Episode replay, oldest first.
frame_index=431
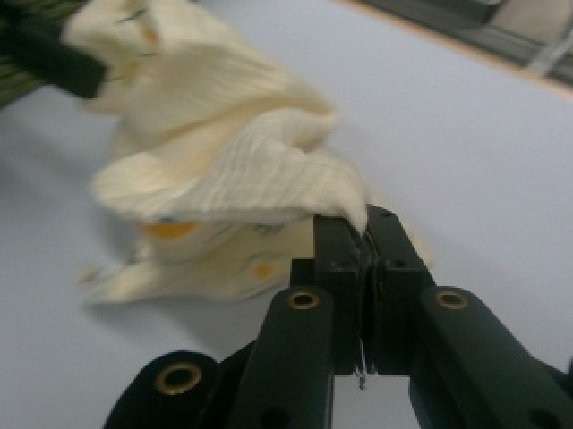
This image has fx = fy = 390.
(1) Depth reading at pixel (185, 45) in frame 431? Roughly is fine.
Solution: About 0.19 m.
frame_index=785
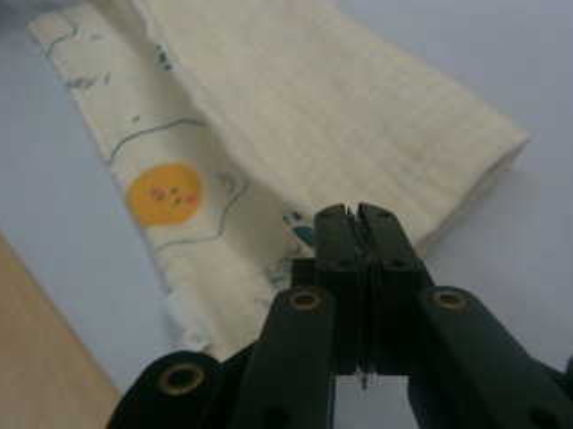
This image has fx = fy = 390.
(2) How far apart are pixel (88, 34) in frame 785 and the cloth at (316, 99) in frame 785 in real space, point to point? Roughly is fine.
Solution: I'd say 0.17 m.
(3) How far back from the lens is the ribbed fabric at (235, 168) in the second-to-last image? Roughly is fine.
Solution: Looks like 0.16 m.
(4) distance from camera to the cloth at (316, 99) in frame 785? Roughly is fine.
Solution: Around 0.20 m.
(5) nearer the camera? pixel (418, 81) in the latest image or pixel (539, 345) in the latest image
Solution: Looks like pixel (539, 345) in the latest image.
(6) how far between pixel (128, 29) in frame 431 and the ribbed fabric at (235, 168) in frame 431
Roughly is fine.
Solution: 0.10 m
